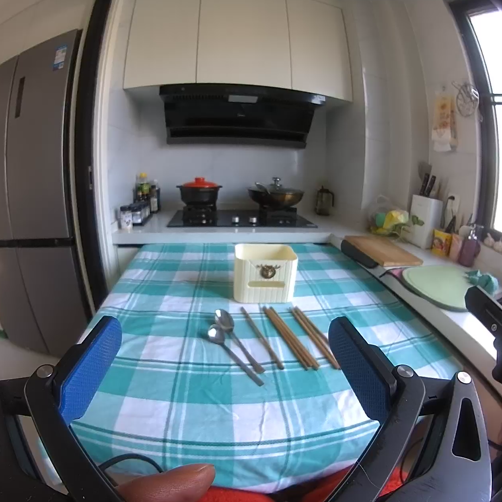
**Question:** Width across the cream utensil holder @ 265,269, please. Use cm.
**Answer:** 16.2cm

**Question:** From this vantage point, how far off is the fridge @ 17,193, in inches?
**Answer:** 35.0in

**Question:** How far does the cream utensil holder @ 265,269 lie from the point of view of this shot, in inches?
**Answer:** 24.1in

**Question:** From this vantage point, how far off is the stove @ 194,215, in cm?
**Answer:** 130.6cm

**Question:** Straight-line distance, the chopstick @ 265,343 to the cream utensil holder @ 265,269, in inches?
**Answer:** 7.6in

